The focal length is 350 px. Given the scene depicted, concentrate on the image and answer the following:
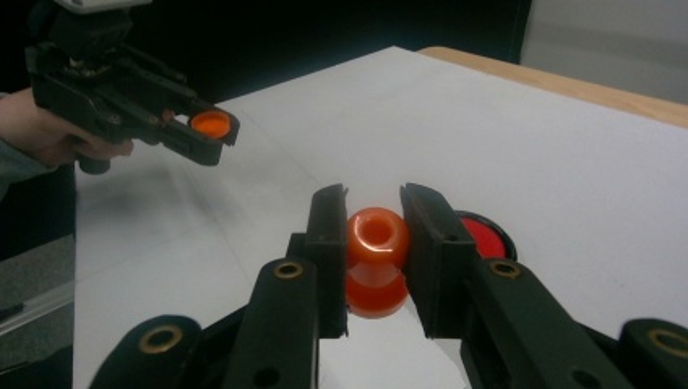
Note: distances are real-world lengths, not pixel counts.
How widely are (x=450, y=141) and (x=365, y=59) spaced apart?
0.903ft

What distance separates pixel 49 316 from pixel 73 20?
122.3 centimetres

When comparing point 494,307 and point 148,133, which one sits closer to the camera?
point 494,307

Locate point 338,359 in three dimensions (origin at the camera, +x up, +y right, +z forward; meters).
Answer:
(-0.089, -0.002, 0.190)

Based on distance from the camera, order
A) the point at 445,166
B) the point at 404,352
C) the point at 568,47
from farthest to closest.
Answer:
the point at 568,47 > the point at 445,166 > the point at 404,352

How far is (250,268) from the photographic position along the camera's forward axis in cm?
24.9

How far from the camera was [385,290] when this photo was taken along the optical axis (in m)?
0.09

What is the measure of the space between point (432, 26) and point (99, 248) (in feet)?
3.42

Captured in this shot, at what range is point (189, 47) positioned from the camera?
58.9cm

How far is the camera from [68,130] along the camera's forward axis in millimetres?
245

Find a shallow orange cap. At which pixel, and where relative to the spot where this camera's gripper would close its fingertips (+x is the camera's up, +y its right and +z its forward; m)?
(211,123), offset (0.060, -0.103, 0.141)

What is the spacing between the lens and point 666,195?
253mm

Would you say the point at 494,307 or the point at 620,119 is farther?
the point at 620,119

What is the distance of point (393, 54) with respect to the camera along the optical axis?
563 mm

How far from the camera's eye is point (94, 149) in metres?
0.27

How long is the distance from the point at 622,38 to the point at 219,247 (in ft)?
5.39

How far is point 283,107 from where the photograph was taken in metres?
0.45

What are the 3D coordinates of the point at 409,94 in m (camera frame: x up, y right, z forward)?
(0.126, 0.084, 0.442)

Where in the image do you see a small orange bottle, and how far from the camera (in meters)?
[375, 258], 0.083 meters
